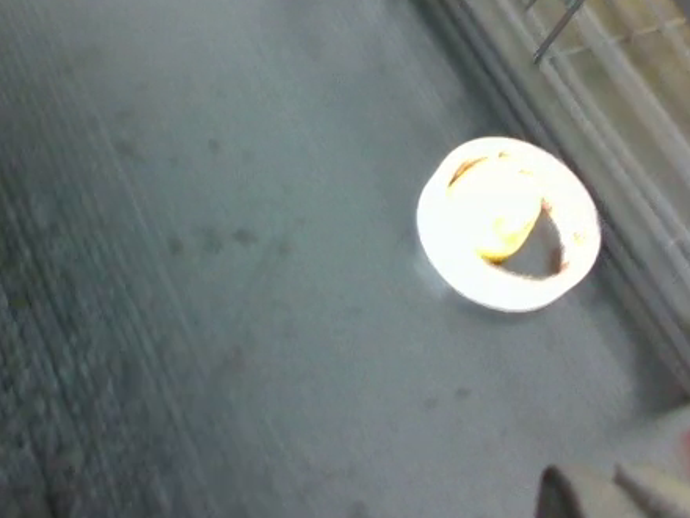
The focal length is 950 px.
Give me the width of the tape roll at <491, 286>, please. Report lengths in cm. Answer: 9.1 centimetres
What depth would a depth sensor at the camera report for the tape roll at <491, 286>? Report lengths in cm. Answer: 48.2 centimetres
